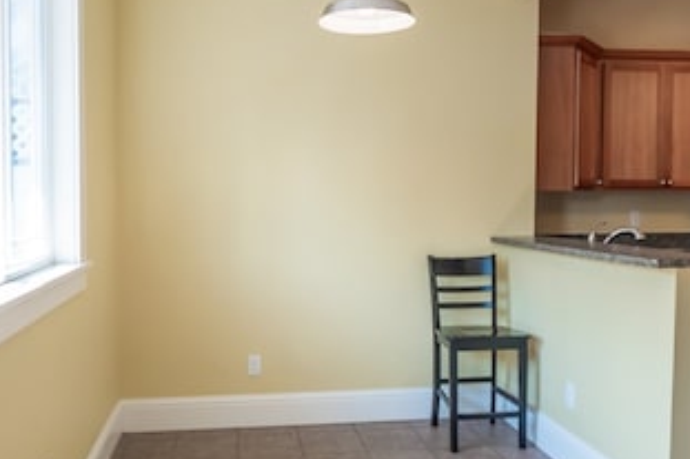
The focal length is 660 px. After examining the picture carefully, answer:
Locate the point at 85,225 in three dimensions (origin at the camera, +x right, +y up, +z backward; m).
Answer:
(-1.12, 0.02, -2.84)

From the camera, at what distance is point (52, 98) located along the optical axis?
2.65 m

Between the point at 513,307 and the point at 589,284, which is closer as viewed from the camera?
the point at 589,284

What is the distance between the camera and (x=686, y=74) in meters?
4.44

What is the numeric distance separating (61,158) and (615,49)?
367 centimetres

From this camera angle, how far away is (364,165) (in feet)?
12.6

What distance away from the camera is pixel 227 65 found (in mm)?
3699

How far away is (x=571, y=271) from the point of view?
3218 millimetres

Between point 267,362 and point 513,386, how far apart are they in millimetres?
1428

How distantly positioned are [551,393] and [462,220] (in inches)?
43.3

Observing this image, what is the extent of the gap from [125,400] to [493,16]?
3.06 m

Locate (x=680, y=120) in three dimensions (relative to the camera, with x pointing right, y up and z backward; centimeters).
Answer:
(224, 73, -446)

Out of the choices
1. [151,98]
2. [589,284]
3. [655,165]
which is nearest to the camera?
[589,284]

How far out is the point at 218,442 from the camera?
353cm

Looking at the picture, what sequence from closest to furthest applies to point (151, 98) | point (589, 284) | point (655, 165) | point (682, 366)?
point (682, 366) → point (589, 284) → point (151, 98) → point (655, 165)

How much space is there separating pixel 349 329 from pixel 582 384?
132 centimetres

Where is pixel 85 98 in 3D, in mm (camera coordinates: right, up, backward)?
(-1116, 561, -2832)

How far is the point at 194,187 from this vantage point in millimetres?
3709

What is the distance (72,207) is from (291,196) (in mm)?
1357

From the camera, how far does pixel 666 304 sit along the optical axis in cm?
252

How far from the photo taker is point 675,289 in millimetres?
2470

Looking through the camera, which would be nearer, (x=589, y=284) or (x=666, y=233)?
(x=589, y=284)

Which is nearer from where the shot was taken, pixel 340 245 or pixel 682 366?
pixel 682 366
